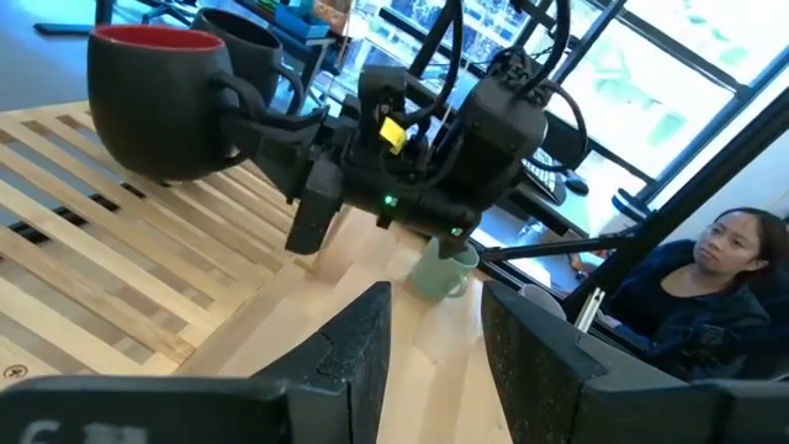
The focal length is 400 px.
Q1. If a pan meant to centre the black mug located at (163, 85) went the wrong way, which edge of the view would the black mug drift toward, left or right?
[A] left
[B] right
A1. A

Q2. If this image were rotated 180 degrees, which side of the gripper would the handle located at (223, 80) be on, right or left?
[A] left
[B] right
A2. B

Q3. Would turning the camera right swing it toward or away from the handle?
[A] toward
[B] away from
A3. B

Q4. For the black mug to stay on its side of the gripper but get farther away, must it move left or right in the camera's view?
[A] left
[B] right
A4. A

